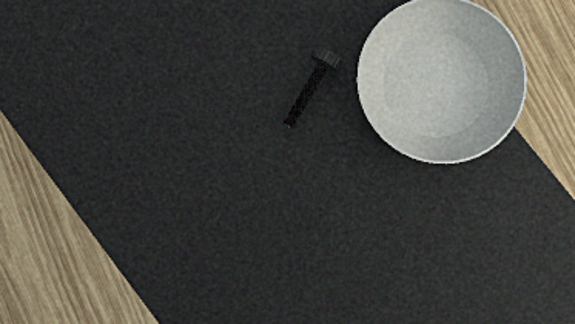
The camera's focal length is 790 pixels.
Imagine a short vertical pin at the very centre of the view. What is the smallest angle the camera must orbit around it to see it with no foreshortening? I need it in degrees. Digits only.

87

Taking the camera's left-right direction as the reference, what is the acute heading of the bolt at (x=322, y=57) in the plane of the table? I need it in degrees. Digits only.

60

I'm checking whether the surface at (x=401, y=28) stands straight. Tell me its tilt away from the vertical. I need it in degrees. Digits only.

41

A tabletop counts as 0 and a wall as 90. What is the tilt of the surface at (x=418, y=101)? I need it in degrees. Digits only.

0

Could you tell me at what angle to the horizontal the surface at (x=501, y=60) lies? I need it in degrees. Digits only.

51

